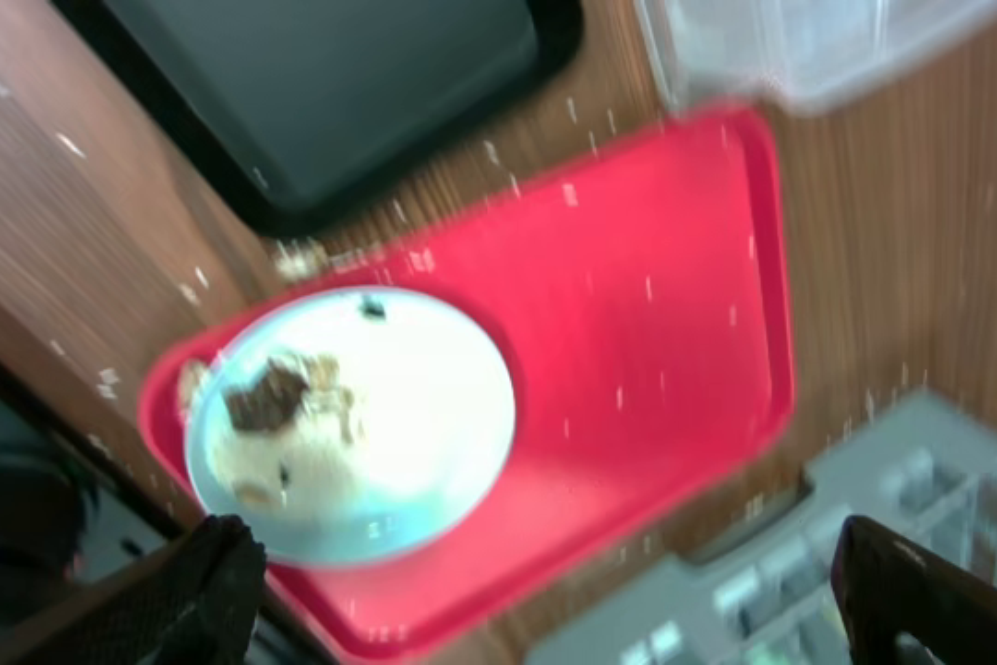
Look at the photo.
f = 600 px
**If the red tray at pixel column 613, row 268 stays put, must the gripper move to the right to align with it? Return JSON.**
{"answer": true}

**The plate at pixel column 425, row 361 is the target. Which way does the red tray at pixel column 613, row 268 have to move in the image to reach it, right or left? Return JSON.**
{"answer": "left"}

